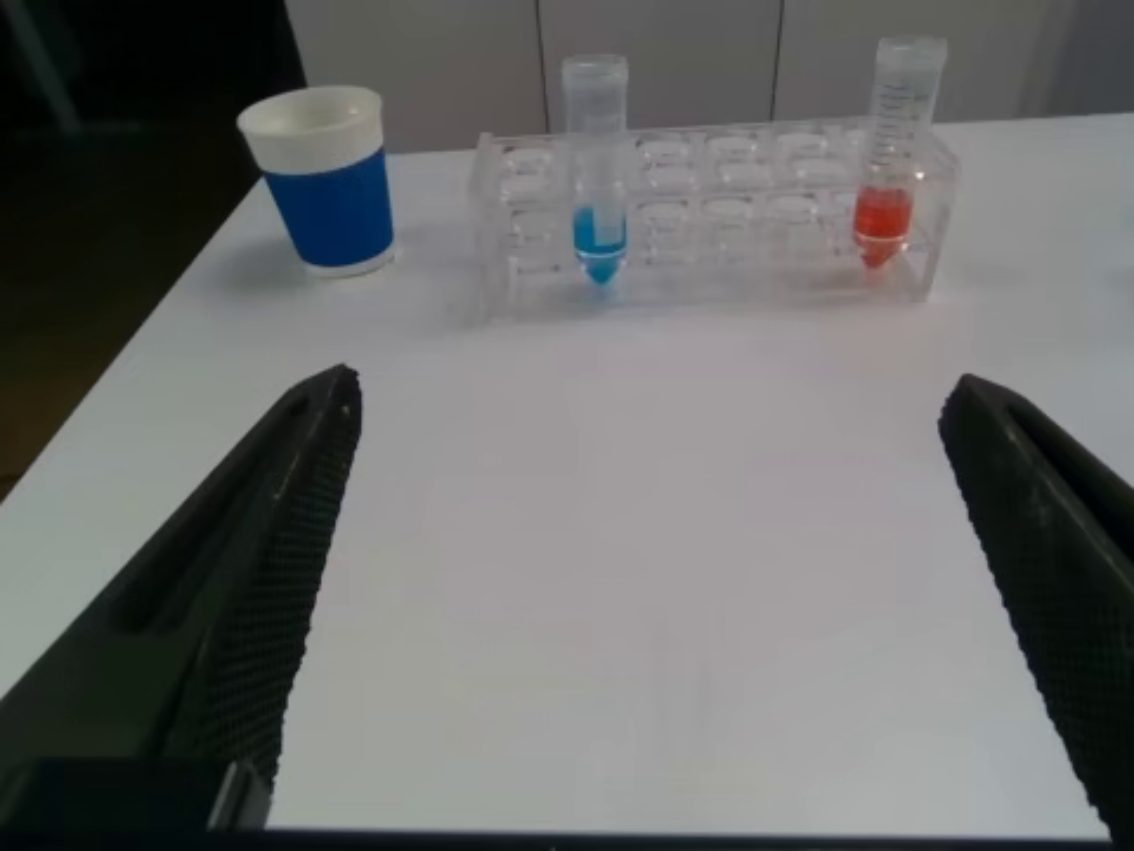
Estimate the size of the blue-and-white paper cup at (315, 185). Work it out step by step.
Physical size: about 10.9 cm
Opposite edges: (307, 88), (323, 274)
Size in the image = sqrt((323 - 307)^2 + (274 - 88)^2) = 187 px
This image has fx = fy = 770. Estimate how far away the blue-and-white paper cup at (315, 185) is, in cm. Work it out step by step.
Depth = focal length * physical size / size in the image = 770 * 10.9 / 187 = 44.9 cm
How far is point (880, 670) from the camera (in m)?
0.245
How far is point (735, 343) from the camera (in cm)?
38.6
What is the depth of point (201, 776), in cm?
6.0
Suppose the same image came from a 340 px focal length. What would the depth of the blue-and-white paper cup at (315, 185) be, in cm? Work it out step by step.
Depth = focal length * physical size / size in the image = 340 * 10.9 / 187 = 19.8 cm
